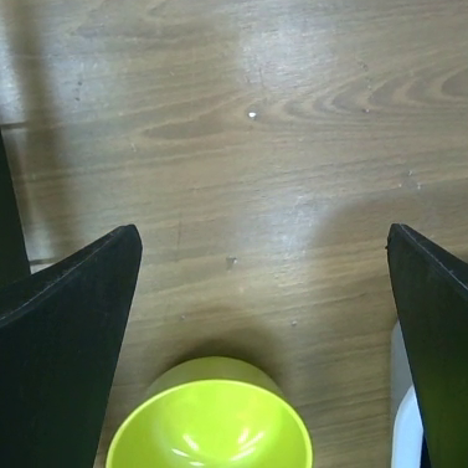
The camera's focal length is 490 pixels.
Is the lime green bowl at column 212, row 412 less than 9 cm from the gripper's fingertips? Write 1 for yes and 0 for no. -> 0
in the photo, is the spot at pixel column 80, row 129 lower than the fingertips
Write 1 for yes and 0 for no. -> 0
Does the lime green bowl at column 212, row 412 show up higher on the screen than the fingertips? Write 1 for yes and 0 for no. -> 0
